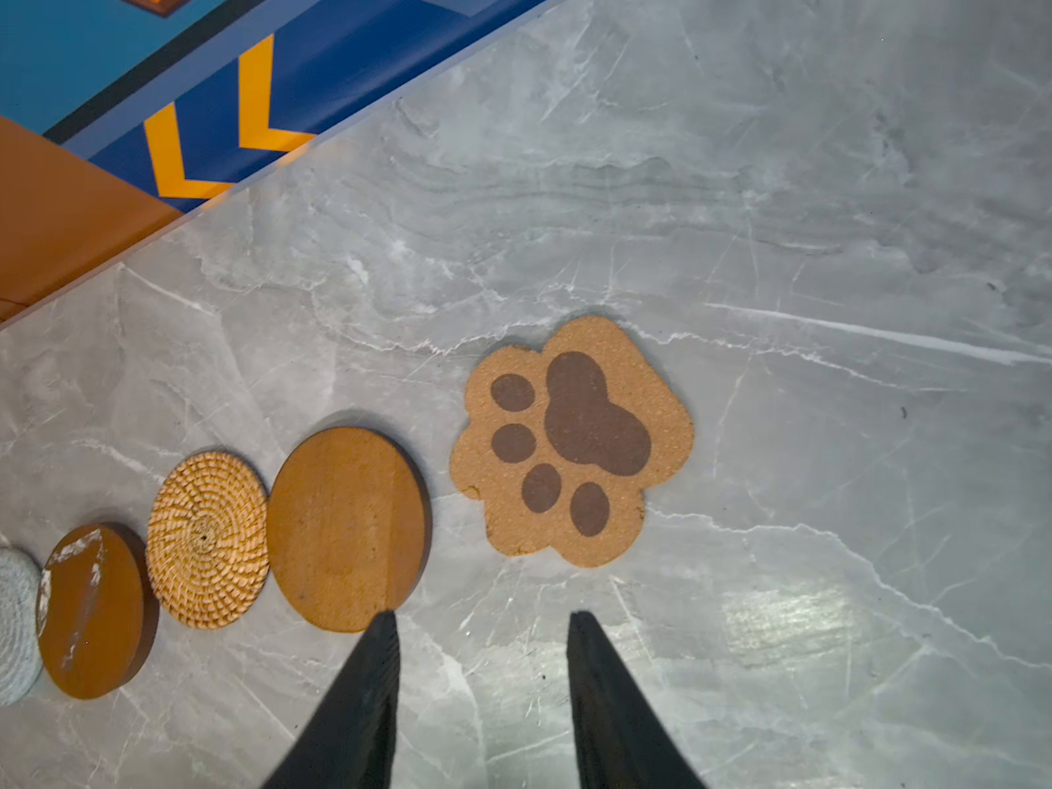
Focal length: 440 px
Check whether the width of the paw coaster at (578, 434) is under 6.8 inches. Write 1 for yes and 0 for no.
1
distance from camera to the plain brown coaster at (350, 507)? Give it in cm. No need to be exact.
roughly 26 centimetres
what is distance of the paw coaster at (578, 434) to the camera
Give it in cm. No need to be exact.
roughly 23 centimetres
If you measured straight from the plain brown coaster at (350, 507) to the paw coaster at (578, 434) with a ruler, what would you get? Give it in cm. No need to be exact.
roughly 14 centimetres
